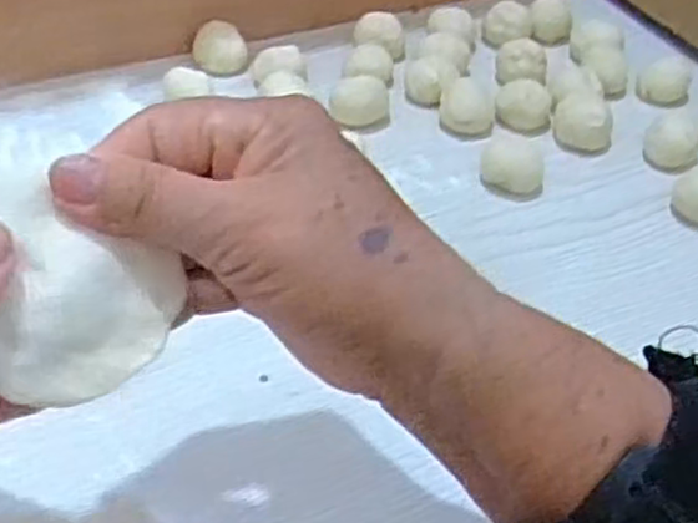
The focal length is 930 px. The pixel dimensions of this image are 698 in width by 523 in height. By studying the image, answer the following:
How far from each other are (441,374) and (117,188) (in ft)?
0.34

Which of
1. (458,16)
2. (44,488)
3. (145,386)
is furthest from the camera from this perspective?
(458,16)

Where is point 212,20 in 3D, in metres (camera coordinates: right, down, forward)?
(-0.079, -0.140, 0.555)

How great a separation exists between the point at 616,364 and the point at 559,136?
26.6cm

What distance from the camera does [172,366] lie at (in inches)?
15.52

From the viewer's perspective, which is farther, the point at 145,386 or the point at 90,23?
the point at 90,23

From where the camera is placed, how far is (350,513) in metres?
0.34

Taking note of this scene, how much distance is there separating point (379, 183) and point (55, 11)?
0.31m

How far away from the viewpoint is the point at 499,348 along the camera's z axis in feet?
0.84

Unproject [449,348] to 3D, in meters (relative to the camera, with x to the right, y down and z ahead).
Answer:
(0.028, 0.024, 0.255)

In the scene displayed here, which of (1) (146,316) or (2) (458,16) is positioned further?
(2) (458,16)

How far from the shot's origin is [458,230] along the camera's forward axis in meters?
0.46

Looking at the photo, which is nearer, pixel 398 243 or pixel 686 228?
pixel 398 243

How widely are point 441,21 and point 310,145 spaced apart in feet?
1.06

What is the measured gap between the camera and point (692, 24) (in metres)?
0.59

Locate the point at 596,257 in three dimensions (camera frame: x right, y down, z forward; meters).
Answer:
(0.121, -0.002, 0.452)

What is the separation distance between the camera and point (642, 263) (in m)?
0.45

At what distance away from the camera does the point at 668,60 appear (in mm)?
551

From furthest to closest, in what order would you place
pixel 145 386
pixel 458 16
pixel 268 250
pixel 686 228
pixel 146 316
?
pixel 458 16 → pixel 686 228 → pixel 145 386 → pixel 146 316 → pixel 268 250

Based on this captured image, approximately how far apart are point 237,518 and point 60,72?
308 millimetres

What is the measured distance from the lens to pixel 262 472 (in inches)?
14.08

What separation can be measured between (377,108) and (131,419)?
226mm

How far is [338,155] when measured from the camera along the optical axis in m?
0.28
